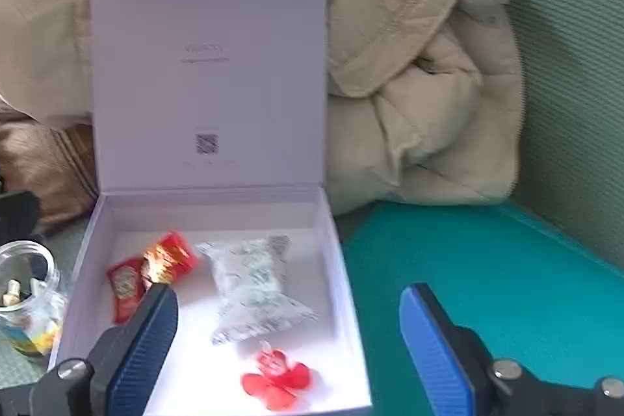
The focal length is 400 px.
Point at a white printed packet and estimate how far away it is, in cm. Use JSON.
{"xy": [257, 307], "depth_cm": 30.5}
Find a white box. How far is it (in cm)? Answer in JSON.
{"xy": [210, 19], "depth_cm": 33.9}
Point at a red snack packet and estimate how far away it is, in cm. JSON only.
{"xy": [127, 286], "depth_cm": 33.7}
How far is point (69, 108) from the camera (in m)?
0.341
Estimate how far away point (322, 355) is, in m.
0.312
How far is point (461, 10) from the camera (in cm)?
41.4
